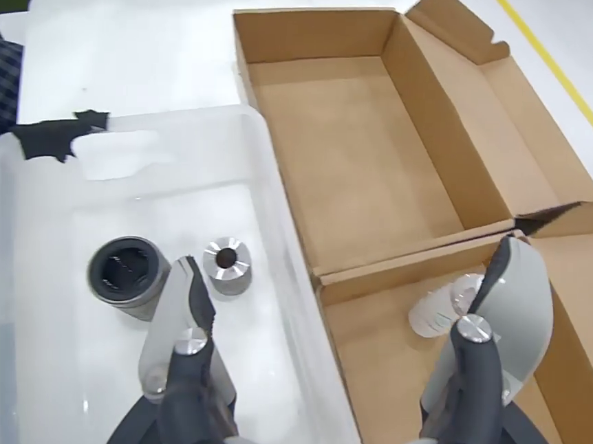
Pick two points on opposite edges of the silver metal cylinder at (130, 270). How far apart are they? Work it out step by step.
Real size ≈ 5.1 cm
Opposite edges: (113, 305), (146, 239)
Apparent size = √((146 - 113)² + (305 - 239)²) = 74 px
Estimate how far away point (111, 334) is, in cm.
27.7
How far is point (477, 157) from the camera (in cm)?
34.9
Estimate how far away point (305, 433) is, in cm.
28.0
